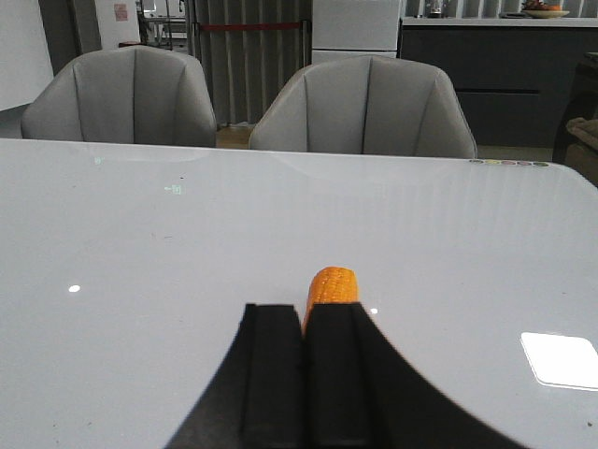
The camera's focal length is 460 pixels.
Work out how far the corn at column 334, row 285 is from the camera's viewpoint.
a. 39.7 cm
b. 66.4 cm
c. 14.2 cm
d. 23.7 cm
a
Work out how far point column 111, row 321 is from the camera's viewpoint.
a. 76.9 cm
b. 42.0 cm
b
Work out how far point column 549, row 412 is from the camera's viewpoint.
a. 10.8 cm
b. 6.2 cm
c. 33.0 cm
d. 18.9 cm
c
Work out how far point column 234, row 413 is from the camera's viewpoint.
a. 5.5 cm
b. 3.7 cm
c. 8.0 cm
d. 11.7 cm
c
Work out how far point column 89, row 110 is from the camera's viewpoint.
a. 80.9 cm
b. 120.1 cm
b
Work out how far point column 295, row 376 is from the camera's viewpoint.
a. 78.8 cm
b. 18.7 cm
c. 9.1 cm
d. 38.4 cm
c
